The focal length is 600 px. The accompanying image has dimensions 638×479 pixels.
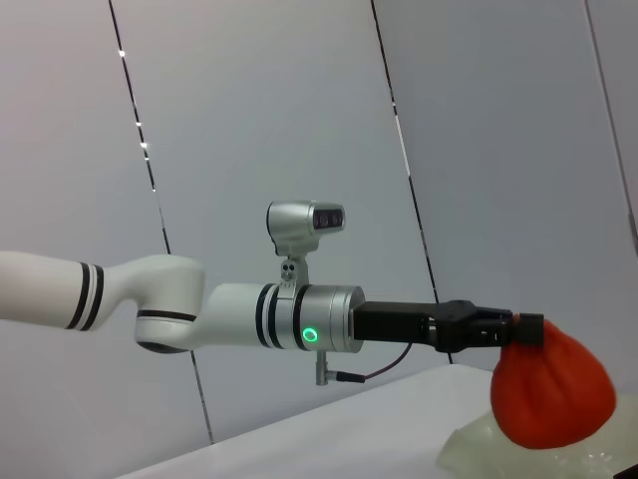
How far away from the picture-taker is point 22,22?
2.820ft

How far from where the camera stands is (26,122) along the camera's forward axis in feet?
2.803

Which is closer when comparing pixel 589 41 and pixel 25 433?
pixel 589 41

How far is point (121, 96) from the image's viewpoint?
0.894m

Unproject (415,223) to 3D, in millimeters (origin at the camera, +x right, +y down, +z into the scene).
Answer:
(153, -30, 1032)

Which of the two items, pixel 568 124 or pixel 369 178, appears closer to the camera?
pixel 568 124

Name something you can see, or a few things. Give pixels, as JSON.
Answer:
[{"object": "orange", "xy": [552, 391]}]

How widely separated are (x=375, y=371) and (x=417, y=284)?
0.534 feet

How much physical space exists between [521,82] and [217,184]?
46.0cm

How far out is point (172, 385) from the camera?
35.52 inches

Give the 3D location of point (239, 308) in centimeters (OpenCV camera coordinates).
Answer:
(-7.9, 6.2, 55.2)

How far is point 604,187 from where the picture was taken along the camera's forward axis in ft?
2.173

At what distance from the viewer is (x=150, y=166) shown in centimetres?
90.3

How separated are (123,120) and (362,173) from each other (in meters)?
0.381

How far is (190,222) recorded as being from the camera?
918 millimetres

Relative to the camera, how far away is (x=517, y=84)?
0.752 meters

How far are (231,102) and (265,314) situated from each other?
499 millimetres

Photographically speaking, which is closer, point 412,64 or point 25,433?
point 25,433
